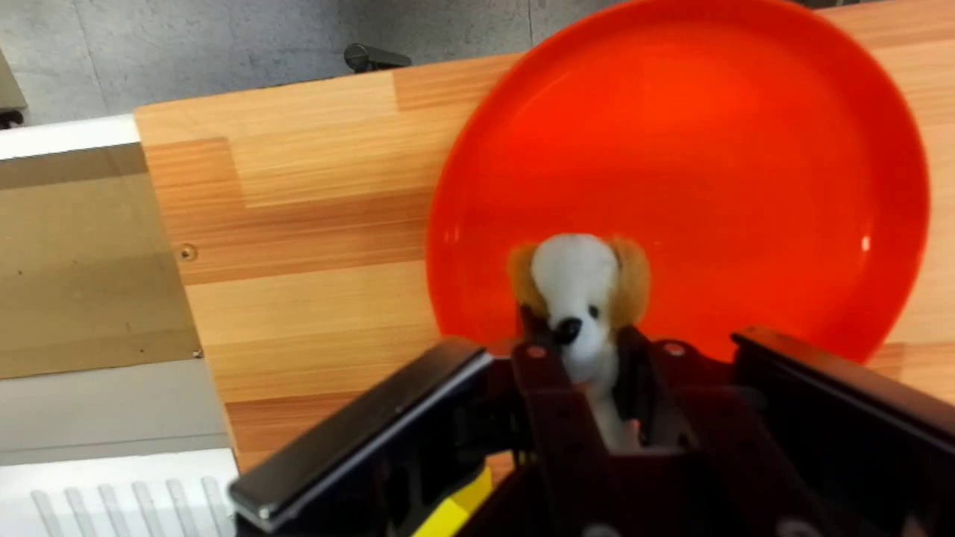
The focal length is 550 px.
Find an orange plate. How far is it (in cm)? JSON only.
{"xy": [697, 129], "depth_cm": 19.7}
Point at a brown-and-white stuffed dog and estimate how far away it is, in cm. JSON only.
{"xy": [578, 274], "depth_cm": 15.1}
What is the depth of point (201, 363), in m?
0.331
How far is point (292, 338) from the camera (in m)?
0.237
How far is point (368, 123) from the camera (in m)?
0.207
